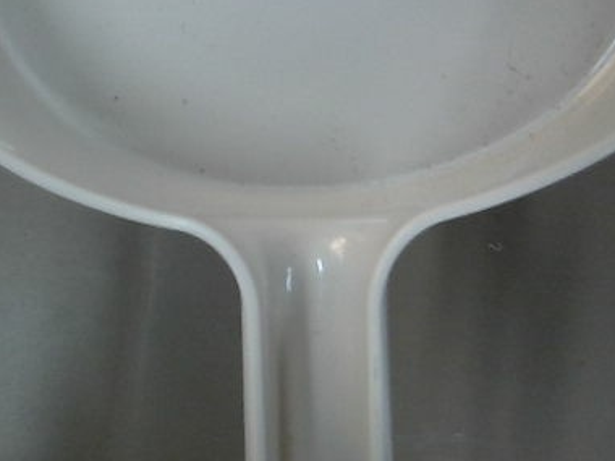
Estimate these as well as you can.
Which one is closer up, the point at (x=447, y=33) or the point at (x=114, y=400)?
point at (x=447, y=33)
Which one is closer up, the point at (x=46, y=91) or the point at (x=441, y=453)?
point at (x=46, y=91)
Which one is closer up, the point at (x=65, y=154) or the point at (x=241, y=408)?
point at (x=65, y=154)
